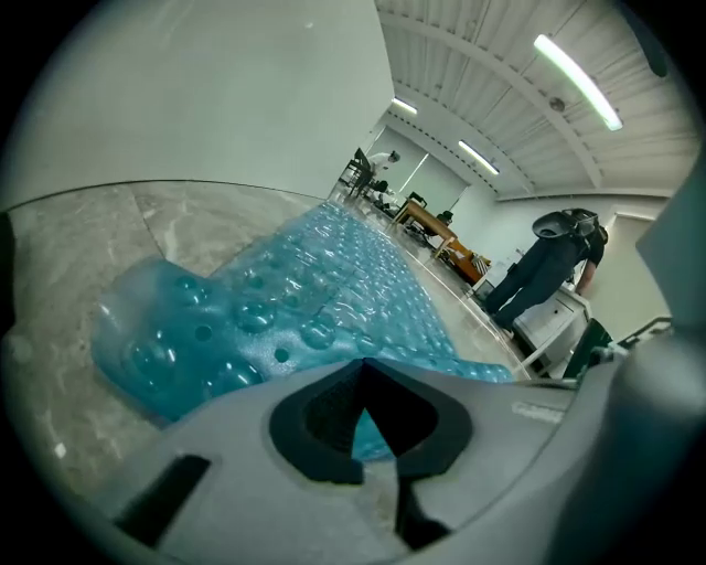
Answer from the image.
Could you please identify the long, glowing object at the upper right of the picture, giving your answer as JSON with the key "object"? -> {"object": "ceiling light"}
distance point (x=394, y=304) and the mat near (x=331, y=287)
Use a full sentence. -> The distance from point (x=394, y=304) to the mat near (x=331, y=287) is 13.4 centimeters.
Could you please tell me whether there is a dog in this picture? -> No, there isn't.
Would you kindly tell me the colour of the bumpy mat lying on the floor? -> The bumpy mat is a translucent teal blue.
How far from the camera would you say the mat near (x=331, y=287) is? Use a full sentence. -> The distance between the lens and the mat near (x=331, y=287) is 23.1 centimeters.
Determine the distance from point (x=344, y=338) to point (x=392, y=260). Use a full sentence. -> Taking depth into account, point (x=344, y=338) and point (x=392, y=260) are 41.2 centimeters apart.
